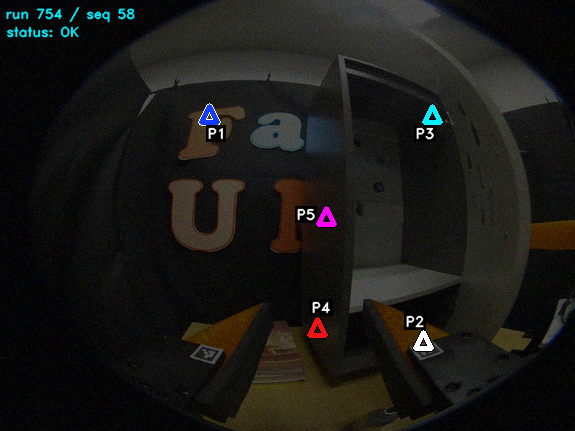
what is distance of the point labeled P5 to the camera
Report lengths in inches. 14.6
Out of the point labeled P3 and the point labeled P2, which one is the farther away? point labeled P3
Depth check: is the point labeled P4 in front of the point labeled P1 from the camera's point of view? Yes.
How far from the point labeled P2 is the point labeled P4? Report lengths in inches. 15.6
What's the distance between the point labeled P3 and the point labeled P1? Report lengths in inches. 34.9
